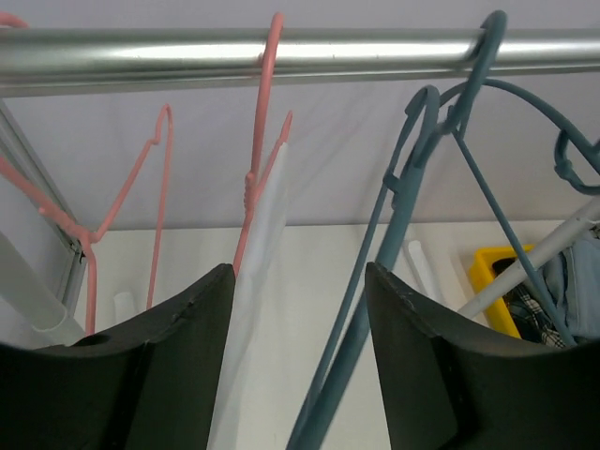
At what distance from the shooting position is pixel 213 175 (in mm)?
624

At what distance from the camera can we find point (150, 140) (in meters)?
0.539

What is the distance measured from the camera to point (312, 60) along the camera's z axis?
13.6 cm

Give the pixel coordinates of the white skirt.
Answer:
(261, 253)

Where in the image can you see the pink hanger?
(261, 122)

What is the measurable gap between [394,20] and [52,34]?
42.2cm

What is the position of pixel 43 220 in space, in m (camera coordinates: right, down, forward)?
(-0.436, -0.012, 0.608)

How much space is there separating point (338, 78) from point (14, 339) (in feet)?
1.970

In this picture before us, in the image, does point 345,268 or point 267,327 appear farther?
point 345,268

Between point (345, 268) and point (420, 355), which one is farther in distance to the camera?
point (345, 268)

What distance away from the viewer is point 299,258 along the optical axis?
0.715 metres

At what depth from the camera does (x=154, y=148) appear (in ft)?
1.842

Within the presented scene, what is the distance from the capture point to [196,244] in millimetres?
703

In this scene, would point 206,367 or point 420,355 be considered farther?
point 206,367

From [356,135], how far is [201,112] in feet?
0.795

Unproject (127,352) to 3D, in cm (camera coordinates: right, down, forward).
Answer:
(-2.9, 2.1, 6.1)

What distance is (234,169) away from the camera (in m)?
0.618

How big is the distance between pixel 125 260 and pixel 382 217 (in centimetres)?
51.4

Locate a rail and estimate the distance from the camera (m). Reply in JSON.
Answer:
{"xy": [169, 54], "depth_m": 0.125}

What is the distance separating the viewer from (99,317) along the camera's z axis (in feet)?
1.953
